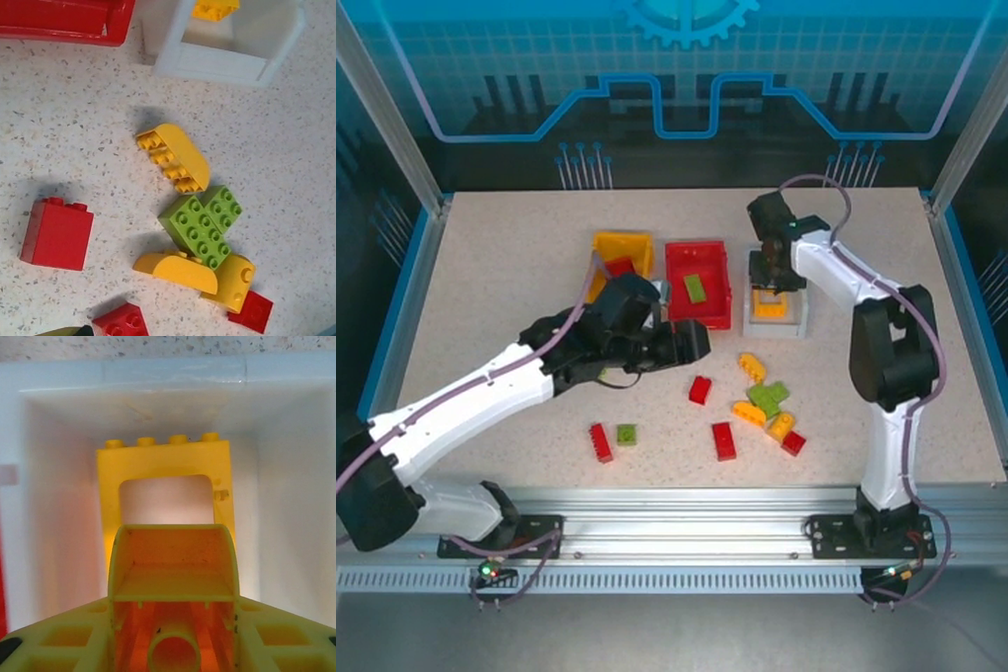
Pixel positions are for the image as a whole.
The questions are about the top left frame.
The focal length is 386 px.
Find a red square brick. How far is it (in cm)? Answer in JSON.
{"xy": [56, 231], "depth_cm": 23.7}
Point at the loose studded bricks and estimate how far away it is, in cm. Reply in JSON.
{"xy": [201, 226], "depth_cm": 32.0}
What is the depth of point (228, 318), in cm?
36.1
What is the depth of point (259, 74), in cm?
34.2
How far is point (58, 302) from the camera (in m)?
0.27
